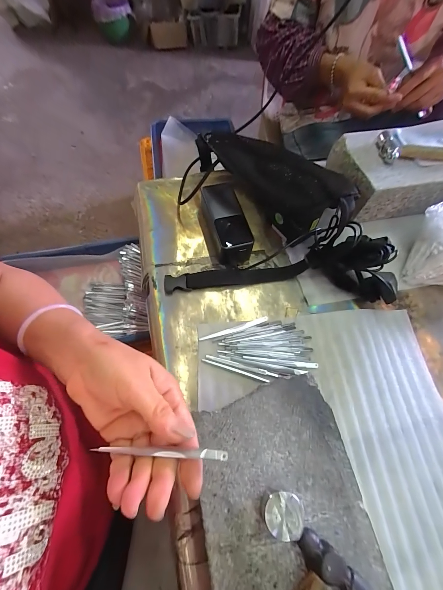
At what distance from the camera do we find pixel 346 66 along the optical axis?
52.5 cm

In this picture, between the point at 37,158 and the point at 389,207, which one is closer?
the point at 389,207

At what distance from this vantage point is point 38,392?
22.0 centimetres

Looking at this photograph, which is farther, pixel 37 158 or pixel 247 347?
pixel 37 158

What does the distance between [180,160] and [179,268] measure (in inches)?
29.15

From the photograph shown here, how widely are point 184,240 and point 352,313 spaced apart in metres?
0.28

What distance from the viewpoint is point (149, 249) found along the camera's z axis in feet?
1.38

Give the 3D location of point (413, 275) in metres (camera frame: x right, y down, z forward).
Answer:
(0.308, -0.031, 0.402)

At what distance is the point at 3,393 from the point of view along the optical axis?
0.631 feet

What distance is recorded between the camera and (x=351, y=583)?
7.88 inches

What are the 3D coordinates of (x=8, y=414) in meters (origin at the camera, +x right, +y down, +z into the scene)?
(-0.159, 0.089, 0.187)

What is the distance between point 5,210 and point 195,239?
1233 millimetres

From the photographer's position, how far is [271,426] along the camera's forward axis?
0.26 m

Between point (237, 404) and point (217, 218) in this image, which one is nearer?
point (237, 404)

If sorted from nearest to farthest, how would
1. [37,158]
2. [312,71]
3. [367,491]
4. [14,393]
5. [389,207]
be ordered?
[14,393] → [367,491] → [389,207] → [312,71] → [37,158]

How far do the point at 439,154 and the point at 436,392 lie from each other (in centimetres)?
38.4

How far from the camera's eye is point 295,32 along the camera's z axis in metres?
0.52

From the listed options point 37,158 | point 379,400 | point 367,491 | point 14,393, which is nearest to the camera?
point 14,393

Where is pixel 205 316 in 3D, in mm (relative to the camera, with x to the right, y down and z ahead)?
(-23, 32, 372)

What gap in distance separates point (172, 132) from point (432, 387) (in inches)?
40.03

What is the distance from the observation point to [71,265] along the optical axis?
69.4 centimetres

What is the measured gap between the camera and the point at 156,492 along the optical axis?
178 mm

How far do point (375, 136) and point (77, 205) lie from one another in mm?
1220
